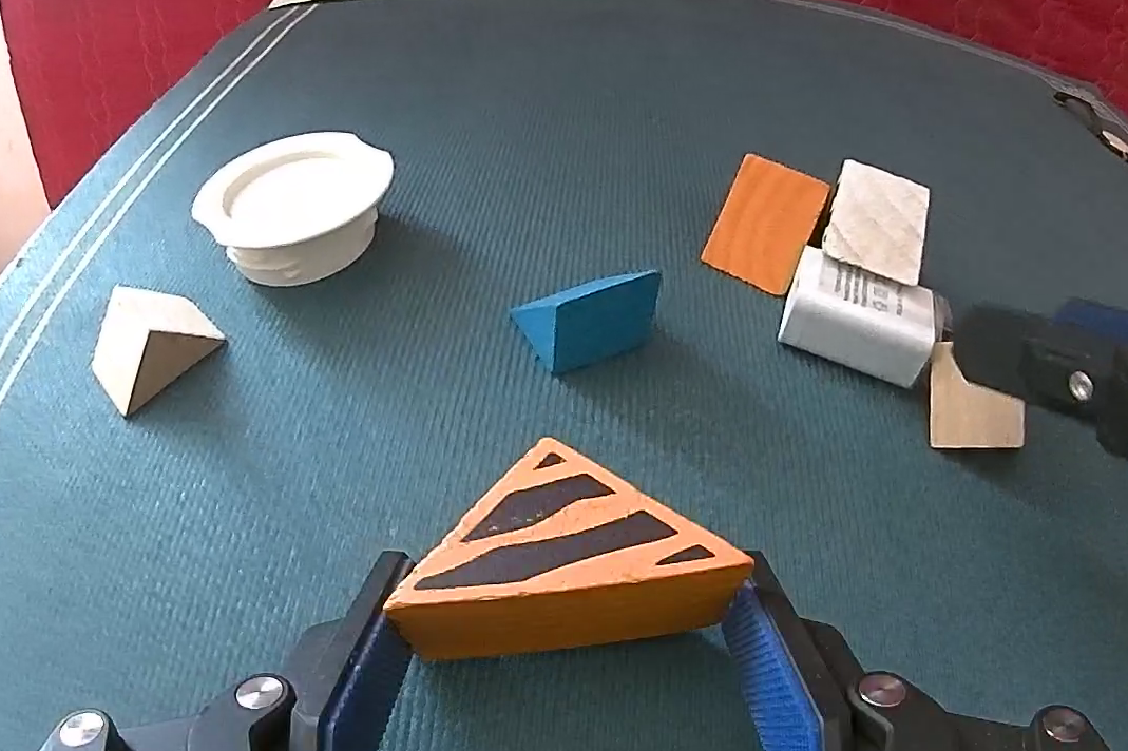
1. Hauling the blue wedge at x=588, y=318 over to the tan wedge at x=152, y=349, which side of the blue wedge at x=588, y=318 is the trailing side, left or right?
right
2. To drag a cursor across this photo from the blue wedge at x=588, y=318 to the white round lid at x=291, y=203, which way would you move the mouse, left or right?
left
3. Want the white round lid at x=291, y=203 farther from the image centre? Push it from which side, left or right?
right
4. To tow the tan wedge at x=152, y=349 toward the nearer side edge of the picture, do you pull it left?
yes
